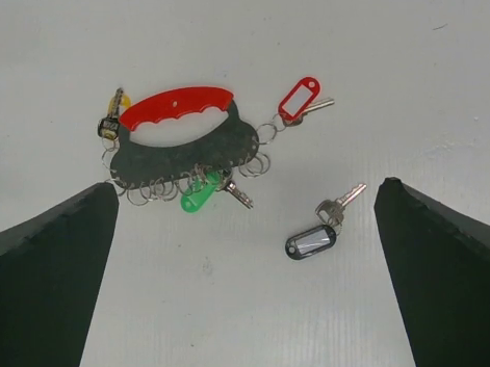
**Suppose the green tag at (194,201) and the red tag at (298,100) switched positions. On which side of the red tag at (298,100) would the green tag at (194,201) then be, left or right?**
right

**Which of the two gets the smaller horizontal pixel coordinate, the green tag at (194,201) or the red tag at (298,100)?**
the green tag

